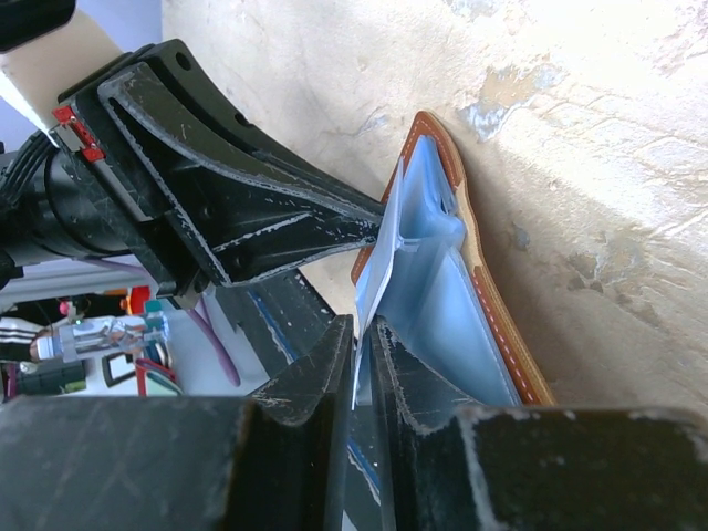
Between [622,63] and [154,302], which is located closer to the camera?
[622,63]

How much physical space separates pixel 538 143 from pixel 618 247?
0.143 ft

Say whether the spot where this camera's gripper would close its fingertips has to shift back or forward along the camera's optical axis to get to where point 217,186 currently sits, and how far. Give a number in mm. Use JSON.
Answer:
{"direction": "forward", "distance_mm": 33}

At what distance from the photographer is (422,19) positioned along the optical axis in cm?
18.1

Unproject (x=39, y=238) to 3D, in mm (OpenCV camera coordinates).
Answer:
(-149, -16, 199)

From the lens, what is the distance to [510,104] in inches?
6.00

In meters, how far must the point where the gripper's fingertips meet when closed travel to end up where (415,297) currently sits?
0.025

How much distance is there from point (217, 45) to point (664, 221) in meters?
0.392

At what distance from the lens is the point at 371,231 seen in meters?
0.194

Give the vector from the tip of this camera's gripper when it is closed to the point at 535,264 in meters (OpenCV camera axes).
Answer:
(0.062, -0.020, 0.003)

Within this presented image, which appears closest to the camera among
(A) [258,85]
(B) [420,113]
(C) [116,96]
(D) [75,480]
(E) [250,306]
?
(D) [75,480]

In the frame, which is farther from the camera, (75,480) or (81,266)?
(81,266)

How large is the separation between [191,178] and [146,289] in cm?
109.7

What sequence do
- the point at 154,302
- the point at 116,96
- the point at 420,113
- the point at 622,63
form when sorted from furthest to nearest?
the point at 154,302, the point at 420,113, the point at 116,96, the point at 622,63

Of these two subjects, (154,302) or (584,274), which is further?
(154,302)

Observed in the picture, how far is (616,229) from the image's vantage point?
12.9 centimetres

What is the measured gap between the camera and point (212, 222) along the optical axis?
0.191 meters

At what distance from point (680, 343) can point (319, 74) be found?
22.2 cm

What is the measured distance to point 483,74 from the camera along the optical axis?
0.524 ft

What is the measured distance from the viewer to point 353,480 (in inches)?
10.59

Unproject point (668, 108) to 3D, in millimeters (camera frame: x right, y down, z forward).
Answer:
(81, -43, 114)

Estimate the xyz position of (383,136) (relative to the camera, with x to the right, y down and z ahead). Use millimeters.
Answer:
(10, -66, 213)

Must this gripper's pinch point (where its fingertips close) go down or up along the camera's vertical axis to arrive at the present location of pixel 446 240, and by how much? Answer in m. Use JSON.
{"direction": "up", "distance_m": 0.029}

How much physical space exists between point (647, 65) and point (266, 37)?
263 mm

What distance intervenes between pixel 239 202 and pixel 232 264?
0.031 meters

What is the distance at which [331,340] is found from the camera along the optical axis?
116mm

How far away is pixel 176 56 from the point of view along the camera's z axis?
0.572 ft
